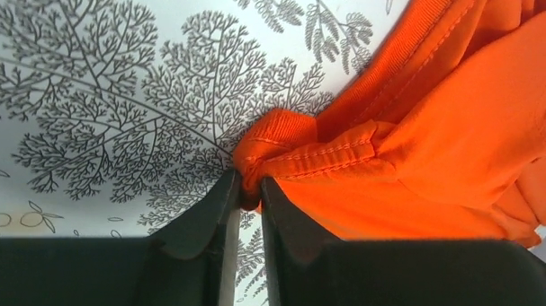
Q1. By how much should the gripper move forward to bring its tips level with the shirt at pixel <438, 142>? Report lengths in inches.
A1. 1.4 in

